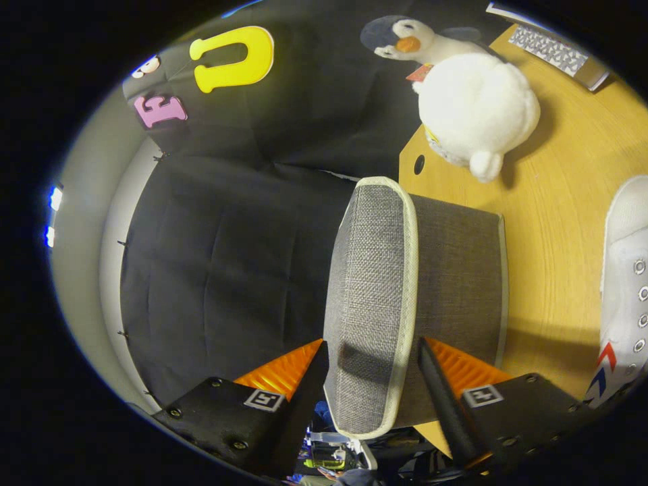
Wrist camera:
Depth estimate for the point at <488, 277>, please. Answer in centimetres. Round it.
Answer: 16 centimetres
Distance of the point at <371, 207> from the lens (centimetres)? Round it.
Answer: 15 centimetres
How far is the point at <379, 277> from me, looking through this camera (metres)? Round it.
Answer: 0.13 metres
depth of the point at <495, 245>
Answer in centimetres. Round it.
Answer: 17 centimetres
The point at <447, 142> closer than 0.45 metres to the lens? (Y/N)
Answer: Y
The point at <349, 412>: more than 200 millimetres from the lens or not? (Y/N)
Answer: N
